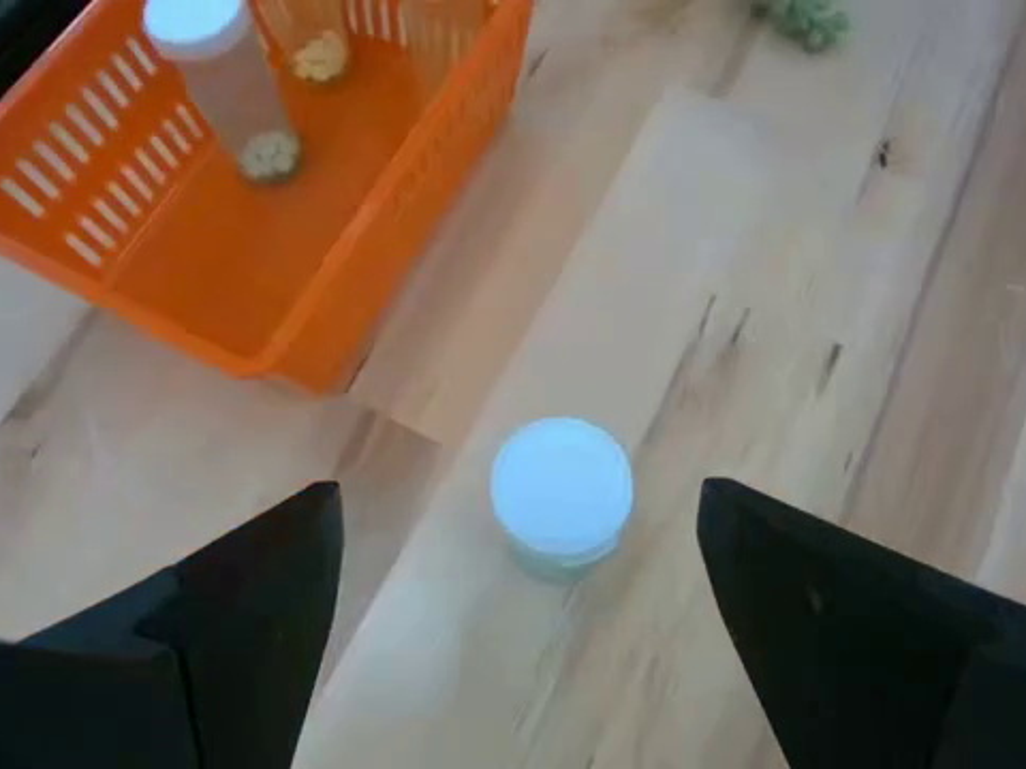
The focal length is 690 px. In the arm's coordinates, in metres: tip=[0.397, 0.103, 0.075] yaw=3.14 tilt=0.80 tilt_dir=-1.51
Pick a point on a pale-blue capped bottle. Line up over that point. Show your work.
Pale-blue capped bottle: pixel (561, 496)
Where the gripper would land: (528, 534)
Gap right in the picture ≈ 0.006 m
Gap up in the picture ≈ 0.006 m
Picture right, in the arm's axes = (cos(yaw), sin(yaw)) = (cos(3.14), sin(3.14)) = (-1.000, 0.002)
Picture up, in the arm's axes = (-sin(yaw), cos(yaw)) = (-0.002, -1.000)
Move = gap right × picture right + gap up × picture up = 0.006 × (-1.000, 0.002) + 0.006 × (-0.002, -1.000) = (-0.006, -0.006) m
Goal = tip + move = (0.397, 0.103) + (-0.006, -0.006) = (0.391, 0.097) m
Distance to move = √((-0.006)² + (-0.006)²) = 0.008 m
Already lined up (within 0.02 m)? 0.008 < 0.02, so yes
